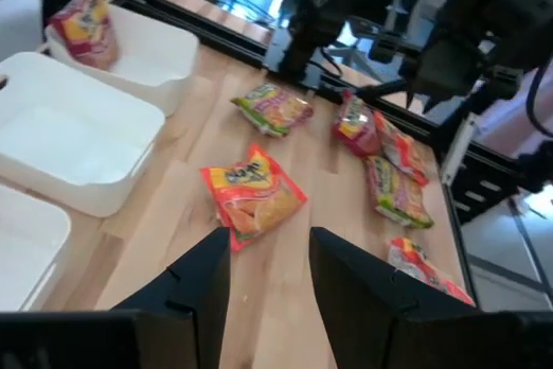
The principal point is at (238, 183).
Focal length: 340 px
Find the displacement vector from the gripper fingertips to the orange packet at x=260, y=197, in mm, with components along the camera axes, x right, y down, z forward.

(18, -1, 342)

